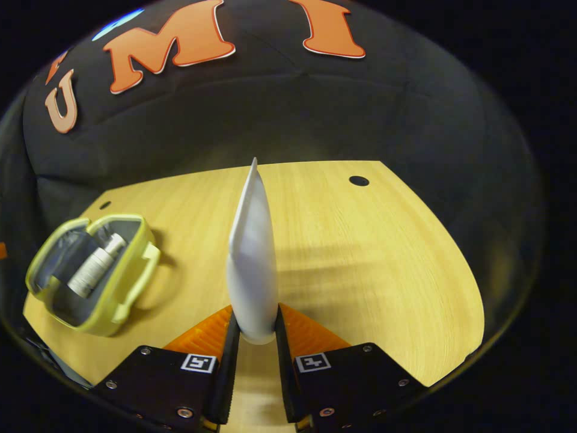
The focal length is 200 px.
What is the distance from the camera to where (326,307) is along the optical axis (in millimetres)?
230

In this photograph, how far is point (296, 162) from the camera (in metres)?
0.573

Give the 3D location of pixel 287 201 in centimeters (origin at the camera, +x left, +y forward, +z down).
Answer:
(0.1, 41.7, -3.6)

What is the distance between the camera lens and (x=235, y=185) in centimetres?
48.2

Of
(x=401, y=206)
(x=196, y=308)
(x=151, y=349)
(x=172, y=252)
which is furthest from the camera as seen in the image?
(x=401, y=206)

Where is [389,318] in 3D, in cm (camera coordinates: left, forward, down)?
(-15.0, 20.5, 15.4)

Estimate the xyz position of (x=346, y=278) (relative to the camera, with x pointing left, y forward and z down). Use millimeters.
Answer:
(-90, 265, 103)

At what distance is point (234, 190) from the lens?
18.20 inches

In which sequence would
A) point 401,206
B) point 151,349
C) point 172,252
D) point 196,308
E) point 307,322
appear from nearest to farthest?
point 151,349, point 307,322, point 196,308, point 172,252, point 401,206

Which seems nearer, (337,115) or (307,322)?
(307,322)

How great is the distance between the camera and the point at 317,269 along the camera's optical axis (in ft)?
0.919

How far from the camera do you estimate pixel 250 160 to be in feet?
1.782

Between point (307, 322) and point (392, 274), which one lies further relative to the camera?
point (392, 274)

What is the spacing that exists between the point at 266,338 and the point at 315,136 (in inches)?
21.42

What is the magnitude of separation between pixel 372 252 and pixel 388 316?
0.417 ft

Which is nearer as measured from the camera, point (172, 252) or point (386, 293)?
point (386, 293)

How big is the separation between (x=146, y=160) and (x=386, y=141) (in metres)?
0.775

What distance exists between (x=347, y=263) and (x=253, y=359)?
8.14 inches

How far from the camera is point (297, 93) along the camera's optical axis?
39.7 cm

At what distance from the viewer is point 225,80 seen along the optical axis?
335mm

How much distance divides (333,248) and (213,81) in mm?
494

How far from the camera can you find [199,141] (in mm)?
461

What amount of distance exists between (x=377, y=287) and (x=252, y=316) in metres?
0.224
